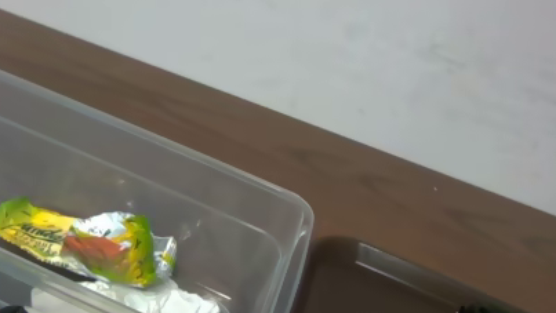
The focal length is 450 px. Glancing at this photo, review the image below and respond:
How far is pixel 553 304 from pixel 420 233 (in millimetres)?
136

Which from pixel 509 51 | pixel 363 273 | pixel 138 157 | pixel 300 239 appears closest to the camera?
pixel 300 239

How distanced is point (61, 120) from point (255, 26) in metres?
0.350

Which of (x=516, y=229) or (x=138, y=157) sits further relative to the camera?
(x=516, y=229)

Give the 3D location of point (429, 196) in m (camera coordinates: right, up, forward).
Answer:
(0.182, -0.049, 0.555)

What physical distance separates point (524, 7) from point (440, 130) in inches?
6.59

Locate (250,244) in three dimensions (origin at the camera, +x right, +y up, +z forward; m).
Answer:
(-0.019, -0.058, 0.294)

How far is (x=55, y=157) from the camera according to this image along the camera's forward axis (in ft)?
0.999

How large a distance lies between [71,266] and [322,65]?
0.419m

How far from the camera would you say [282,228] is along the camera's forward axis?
0.279 meters

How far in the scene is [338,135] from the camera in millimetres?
627

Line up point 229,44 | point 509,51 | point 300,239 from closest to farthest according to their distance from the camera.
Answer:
1. point 300,239
2. point 509,51
3. point 229,44

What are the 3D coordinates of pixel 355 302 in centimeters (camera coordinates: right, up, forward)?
(5.9, -11.4, 35.1)

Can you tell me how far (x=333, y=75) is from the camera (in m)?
0.598

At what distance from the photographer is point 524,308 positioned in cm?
42.2

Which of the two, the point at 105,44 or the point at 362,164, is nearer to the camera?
the point at 362,164

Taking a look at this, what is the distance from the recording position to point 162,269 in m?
0.281

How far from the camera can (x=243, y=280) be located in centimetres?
30.9

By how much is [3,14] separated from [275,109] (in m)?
0.419

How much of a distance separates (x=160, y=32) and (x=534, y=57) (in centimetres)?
47.1

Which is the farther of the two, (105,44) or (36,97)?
(105,44)

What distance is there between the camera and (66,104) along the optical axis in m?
0.286

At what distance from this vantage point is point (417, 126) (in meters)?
0.606
